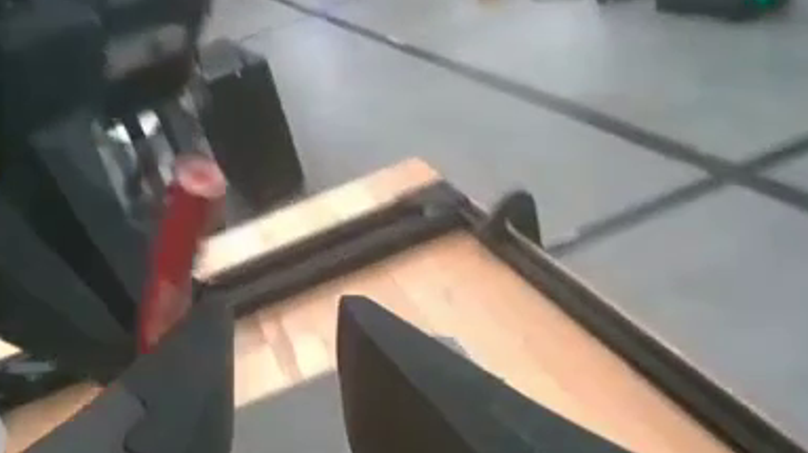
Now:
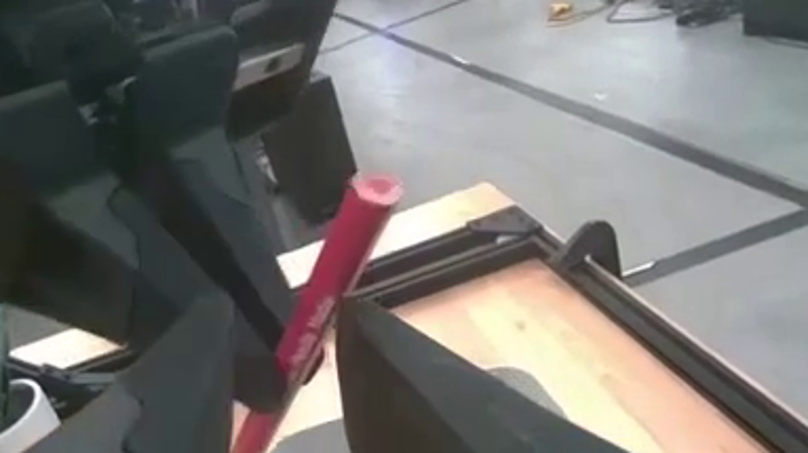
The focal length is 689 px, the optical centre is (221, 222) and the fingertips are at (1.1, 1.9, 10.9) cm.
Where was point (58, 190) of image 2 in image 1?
out of view
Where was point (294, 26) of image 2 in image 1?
[176, 9]
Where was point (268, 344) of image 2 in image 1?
[127, 329]
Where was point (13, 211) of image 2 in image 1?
out of view
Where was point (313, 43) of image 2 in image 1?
[195, 26]
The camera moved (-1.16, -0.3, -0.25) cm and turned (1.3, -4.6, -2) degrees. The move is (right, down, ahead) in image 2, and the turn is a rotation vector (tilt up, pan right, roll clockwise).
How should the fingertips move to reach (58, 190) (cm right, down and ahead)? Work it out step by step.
In image 1: out of view, so can't triangulate
Estimated depth ≈ 14.3 cm
Right of the camera = (x - centre x) * depth / focal length = (58 - 221) * 14.3 / 689 = -3.4 cm
Down from the camera = (y - centre y) * depth / focal length = (190 - 222) * 14.3 / 689 = -0.7 cm
Offset = (right, down, depth) - fingertips = (-3.4, -0.7, 14.3) - (1.1, 1.9, 10.9) = (-4.5, -2.6, 3.4) cm
Would closing now pinch that exact spot? no
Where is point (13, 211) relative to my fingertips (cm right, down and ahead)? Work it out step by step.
In image 1: out of view, so can't triangulate
Estimated depth ≈ 14.6 cm
Right of the camera = (x - centre x) * depth / focal length = (13 - 221) * 14.6 / 689 = -4.4 cm
Down from the camera = (y - centre y) * depth / focal length = (211 - 222) * 14.6 / 689 = -0.2 cm
Offset = (right, down, depth) - fingertips = (-4.4, -0.2, 14.6) - (1.1, 1.9, 10.9) = (-5.5, -2.1, 3.7) cm
Would closing now pinch that exact spot? no
